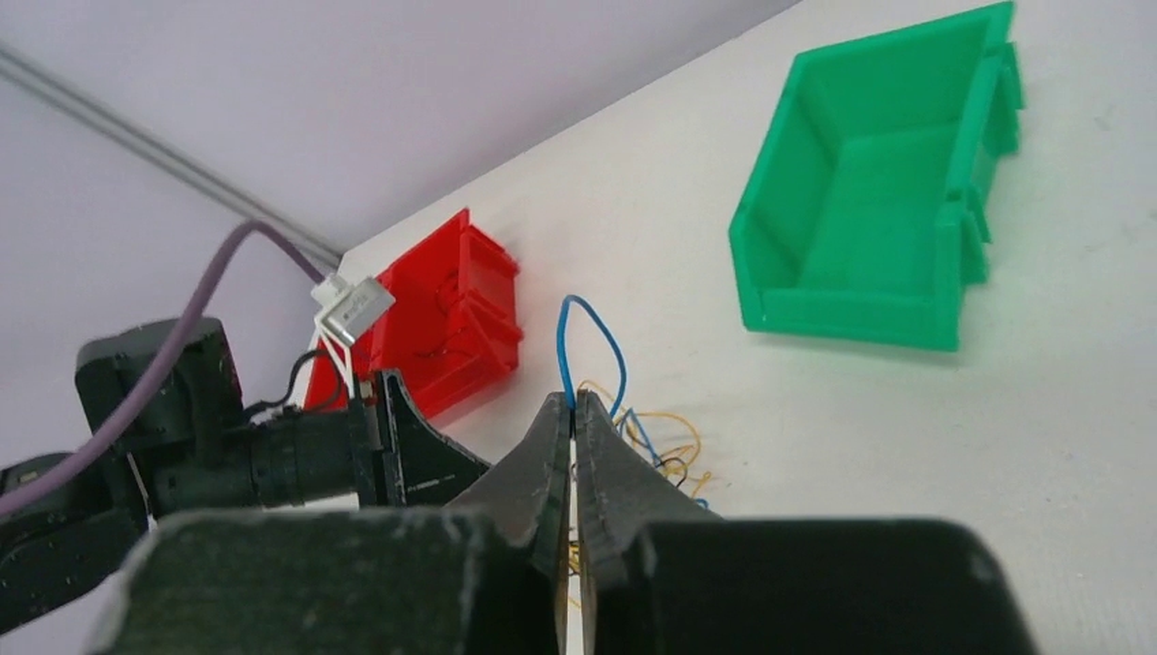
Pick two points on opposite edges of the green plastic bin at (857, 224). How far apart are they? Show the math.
Actual size: about 12.9 cm
Edges: (759, 154), (992, 178)
Size in pixels = sqrt((992 - 759)^2 + (178 - 154)^2) = 234 px
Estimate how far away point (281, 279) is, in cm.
94.9
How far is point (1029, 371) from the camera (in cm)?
29.0
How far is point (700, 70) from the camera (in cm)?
58.6
